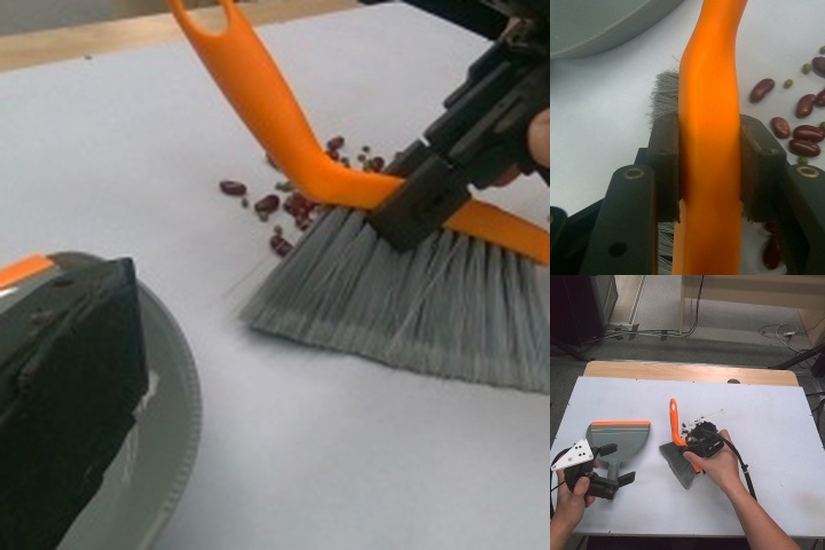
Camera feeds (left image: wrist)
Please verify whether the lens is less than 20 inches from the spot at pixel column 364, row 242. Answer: yes
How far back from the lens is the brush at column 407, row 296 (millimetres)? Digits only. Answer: 249
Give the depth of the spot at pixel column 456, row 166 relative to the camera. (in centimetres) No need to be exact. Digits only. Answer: 22
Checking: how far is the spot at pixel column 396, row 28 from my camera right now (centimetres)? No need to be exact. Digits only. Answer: 60
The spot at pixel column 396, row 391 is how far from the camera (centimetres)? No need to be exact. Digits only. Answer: 24
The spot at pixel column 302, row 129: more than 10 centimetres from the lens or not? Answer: yes
